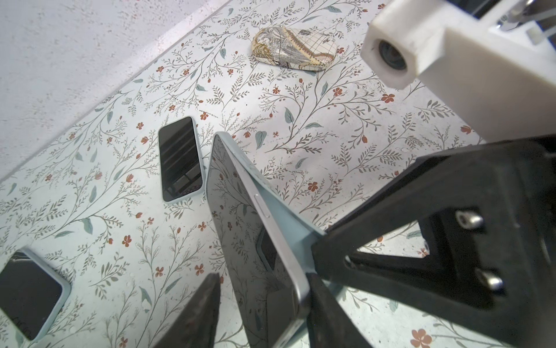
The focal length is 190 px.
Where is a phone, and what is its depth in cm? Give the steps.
Position in the image: (182, 172)
Endpoints: (160, 161), (201, 157)
Span in pixels = √((201 - 160)² + (161 - 157)²) = 41 px
True span ≈ 7.4 cm
Distance = focal length × true span / span in pixels = 190 × 7.4 / 41 = 34.3 cm
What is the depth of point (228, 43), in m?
0.430
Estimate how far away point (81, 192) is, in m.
0.361
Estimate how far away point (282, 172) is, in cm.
29.4
